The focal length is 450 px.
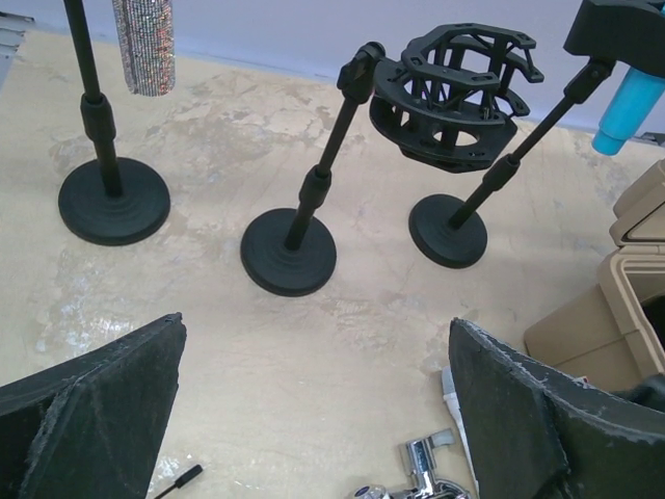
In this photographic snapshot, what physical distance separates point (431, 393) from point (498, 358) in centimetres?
40.7

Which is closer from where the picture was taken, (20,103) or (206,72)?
(20,103)

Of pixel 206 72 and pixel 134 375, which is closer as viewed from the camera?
pixel 134 375

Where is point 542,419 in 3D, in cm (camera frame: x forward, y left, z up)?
(7.9, -3.8, -3.0)

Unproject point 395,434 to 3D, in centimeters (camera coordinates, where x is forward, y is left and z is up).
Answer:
(44.9, -6.4, -18.7)

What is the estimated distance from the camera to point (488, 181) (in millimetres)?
500

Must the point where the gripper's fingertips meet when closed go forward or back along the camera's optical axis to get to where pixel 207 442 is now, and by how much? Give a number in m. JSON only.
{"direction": "forward", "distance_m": 0.254}

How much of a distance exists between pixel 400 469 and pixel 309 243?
25.4 cm

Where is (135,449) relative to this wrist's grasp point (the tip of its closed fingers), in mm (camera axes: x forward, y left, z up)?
(-37, 44, -24)

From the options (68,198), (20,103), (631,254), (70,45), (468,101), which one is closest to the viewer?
(468,101)

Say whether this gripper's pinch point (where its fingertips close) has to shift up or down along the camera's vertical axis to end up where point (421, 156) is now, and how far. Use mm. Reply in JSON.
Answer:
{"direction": "up", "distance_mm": 79}

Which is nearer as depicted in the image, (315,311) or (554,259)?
(315,311)

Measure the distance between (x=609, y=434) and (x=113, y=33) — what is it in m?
0.727

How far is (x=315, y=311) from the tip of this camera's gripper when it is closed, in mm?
348

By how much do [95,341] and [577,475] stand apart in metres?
0.440

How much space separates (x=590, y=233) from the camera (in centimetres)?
67.9

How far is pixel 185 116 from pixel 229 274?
0.757 feet

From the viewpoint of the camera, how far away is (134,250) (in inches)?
18.63

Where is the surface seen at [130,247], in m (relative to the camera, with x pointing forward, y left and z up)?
(0.473, 0.213, 0.002)

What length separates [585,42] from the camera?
1.135 feet

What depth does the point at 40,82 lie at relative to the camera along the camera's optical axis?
1.787 feet

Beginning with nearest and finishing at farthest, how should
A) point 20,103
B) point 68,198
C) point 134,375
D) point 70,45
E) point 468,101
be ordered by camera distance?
1. point 134,375
2. point 468,101
3. point 68,198
4. point 20,103
5. point 70,45

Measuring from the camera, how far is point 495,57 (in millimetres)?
272

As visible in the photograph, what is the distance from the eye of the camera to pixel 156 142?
54.6 centimetres

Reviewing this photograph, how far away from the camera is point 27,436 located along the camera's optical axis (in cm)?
7.3

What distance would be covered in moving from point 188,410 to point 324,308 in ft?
0.566

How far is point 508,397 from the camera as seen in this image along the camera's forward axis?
0.094 metres
